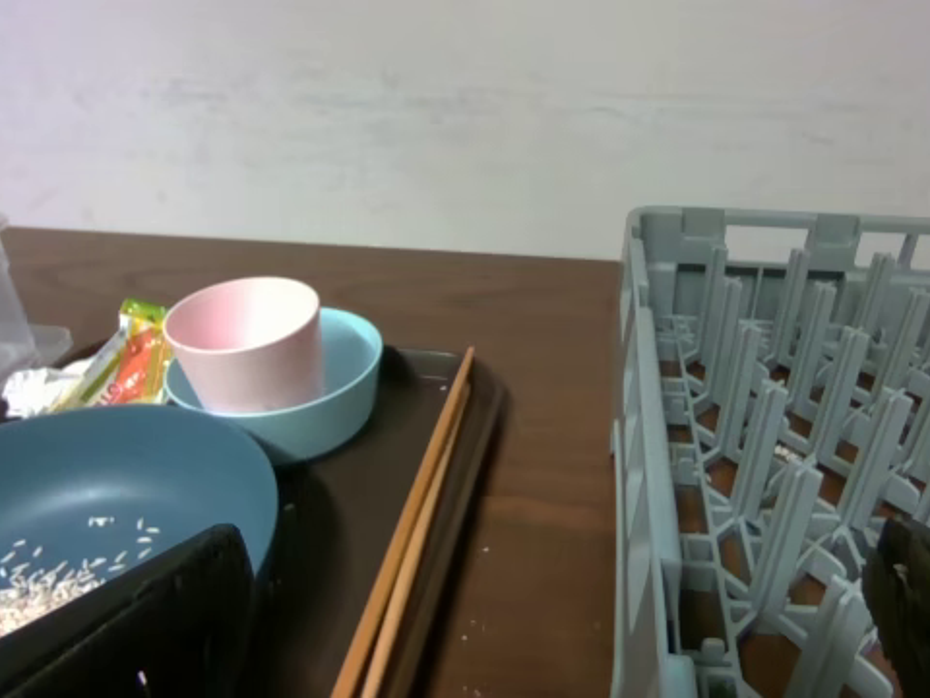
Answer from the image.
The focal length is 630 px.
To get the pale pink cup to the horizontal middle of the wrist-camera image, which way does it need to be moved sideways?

right

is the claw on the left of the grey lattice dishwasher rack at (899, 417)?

Yes

